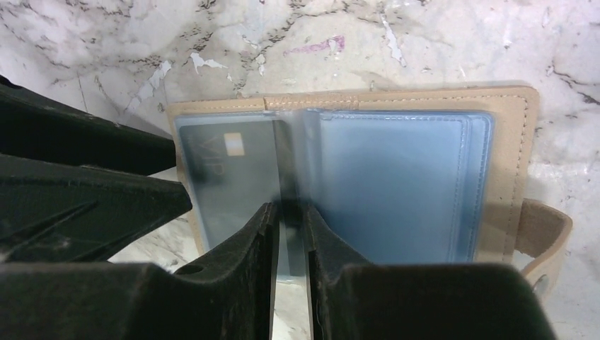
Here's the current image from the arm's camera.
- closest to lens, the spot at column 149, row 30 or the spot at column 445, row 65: The spot at column 445, row 65
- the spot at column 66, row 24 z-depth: 17.2 cm
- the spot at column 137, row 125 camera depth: 17.9 cm
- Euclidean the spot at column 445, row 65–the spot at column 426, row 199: 5.0 cm
